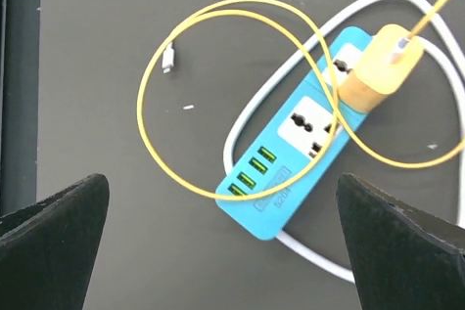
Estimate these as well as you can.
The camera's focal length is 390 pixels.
width of the yellow plug near (391, 57)	2.8 centimetres
camera-to-yellow plug near (391, 57) distance	21.2 centimetres
